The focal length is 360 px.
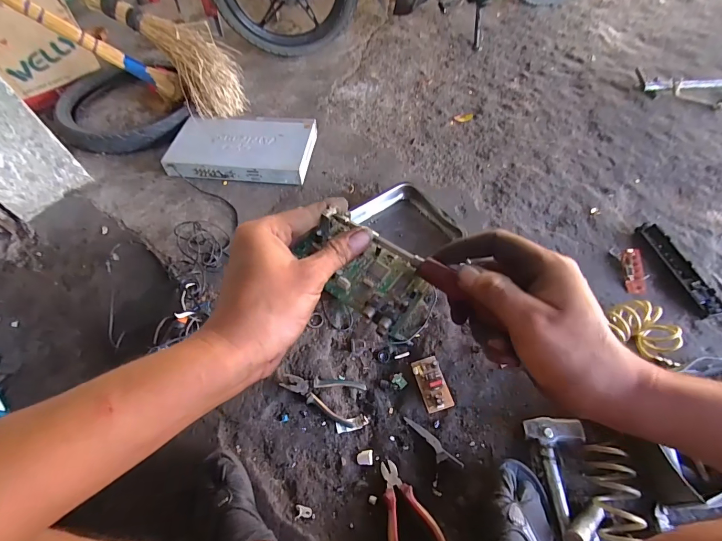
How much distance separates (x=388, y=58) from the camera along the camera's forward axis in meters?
1.463

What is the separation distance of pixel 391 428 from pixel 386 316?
1.812 feet

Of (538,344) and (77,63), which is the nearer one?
(538,344)

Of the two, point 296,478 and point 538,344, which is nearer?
point 538,344

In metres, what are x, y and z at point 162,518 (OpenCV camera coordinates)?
(-0.368, 0.459, 0.674)

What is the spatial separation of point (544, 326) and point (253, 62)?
5.317ft

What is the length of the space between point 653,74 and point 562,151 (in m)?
0.534

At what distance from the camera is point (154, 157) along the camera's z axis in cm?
115.0

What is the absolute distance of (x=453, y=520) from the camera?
645mm

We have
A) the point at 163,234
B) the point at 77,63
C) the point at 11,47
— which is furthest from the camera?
the point at 77,63

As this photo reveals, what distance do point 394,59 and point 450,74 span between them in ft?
0.788

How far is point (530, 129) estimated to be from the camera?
1.201m

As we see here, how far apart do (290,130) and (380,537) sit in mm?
1084

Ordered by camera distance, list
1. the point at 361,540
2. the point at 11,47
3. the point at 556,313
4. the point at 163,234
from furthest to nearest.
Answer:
the point at 11,47, the point at 163,234, the point at 361,540, the point at 556,313

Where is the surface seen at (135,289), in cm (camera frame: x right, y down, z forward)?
(-55.0, 4.7, 88.9)

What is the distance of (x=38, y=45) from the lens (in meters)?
1.227

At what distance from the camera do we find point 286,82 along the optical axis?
1.393 m

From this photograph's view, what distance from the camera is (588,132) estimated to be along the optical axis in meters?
1.170

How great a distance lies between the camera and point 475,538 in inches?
24.66

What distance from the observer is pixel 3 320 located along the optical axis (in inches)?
35.49

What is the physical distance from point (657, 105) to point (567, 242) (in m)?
0.687

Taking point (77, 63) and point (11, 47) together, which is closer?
point (11, 47)

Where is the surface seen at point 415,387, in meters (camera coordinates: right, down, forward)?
(0.117, 0.248, 0.775)
